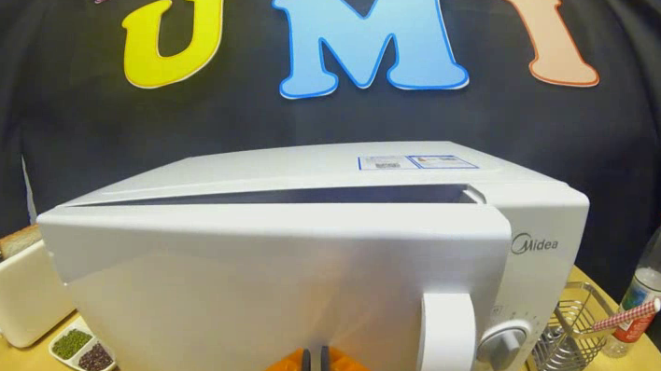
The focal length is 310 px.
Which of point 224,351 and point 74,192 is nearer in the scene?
point 224,351

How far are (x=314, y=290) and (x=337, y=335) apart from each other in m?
0.030

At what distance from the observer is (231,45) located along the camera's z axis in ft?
1.747

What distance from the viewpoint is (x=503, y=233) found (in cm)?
9.6

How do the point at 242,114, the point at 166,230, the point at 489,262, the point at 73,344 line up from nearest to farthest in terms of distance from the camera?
the point at 489,262
the point at 166,230
the point at 73,344
the point at 242,114

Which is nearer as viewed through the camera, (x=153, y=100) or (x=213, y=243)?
(x=213, y=243)

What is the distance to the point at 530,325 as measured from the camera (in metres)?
0.136

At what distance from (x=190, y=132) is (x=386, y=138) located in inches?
14.96

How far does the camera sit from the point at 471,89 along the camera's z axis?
1.538ft

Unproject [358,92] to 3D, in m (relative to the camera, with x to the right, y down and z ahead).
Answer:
(0.049, -0.189, 0.517)

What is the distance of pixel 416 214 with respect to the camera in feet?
0.350

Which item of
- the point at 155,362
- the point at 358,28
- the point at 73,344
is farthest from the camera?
the point at 358,28

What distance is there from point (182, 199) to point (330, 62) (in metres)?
0.445

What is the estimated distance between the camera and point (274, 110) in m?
0.548

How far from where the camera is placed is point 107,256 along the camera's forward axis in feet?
0.453

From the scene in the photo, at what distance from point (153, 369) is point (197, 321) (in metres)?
0.126

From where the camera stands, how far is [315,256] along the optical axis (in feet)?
0.356

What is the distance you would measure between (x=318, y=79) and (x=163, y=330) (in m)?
0.502

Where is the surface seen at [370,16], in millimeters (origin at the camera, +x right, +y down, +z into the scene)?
(74, -365, 482)

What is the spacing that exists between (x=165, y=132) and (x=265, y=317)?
0.583m

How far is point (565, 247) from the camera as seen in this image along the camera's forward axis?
0.390 feet

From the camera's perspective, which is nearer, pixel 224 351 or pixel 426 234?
pixel 426 234

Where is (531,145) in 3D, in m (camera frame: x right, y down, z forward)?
(0.346, -0.094, 0.446)
